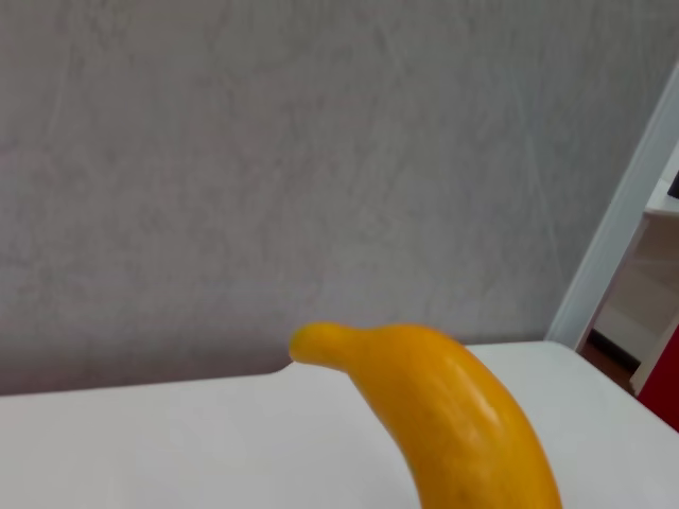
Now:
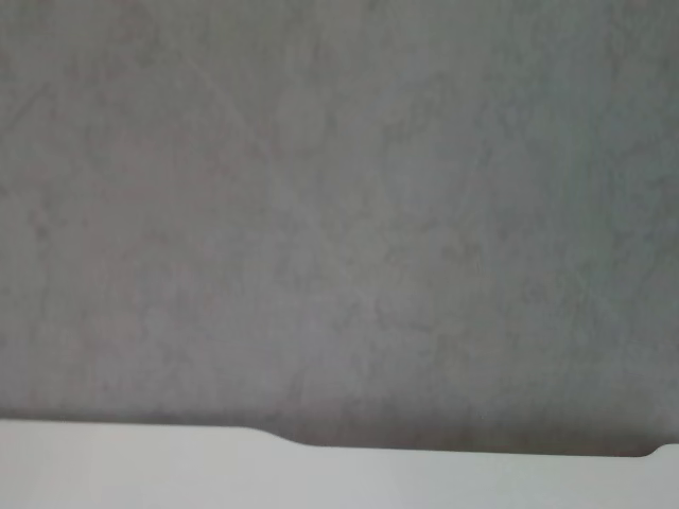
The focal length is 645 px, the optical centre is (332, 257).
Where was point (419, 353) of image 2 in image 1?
[18, 292]
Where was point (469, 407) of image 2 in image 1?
[91, 342]
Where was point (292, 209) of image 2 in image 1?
out of view
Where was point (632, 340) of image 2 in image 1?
[266, 264]
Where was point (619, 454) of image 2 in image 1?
[261, 369]
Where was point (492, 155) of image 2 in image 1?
[81, 65]
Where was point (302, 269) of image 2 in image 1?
out of view
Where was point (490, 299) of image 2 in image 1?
[102, 229]
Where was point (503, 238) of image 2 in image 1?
[108, 162]
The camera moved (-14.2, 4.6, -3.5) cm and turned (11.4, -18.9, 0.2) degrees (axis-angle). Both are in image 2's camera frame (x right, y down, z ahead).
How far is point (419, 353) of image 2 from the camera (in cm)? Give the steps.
Match in image 1: (18, 292)
Lens distortion: small
With the camera's turn undone = (18, 292) rotated by (-11.4, 18.9, -0.2) degrees = (248, 416)
Shift in x = 248 - 419 = -171 px
Pixels from centre = 248 - 332 = -84 px
Depth = (focal length * move right - pixels from centre * move ahead) / shift = (645 * (-14.2) - (-84) * (-3.5)) / (-171) = (-9159 - 294) / (-171) = -9453 / (-171) = 55.3 cm
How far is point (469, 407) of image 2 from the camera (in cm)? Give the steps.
Match in image 1: (91, 342)
Lens distortion: small
With the camera's turn undone = (91, 342) rotated by (-11.4, 18.9, -0.2) degrees = (310, 469)
Shift in x = 310 - 469 = -159 px
Pixels from centre = 310 - 332 = -22 px
Depth = (focal length * move right - pixels from centre * move ahead) / shift = (645 * (-14.2) - (-22) * (-3.5)) / (-159) = (-9159 - 77) / (-159) = -9236 / (-159) = 58.1 cm
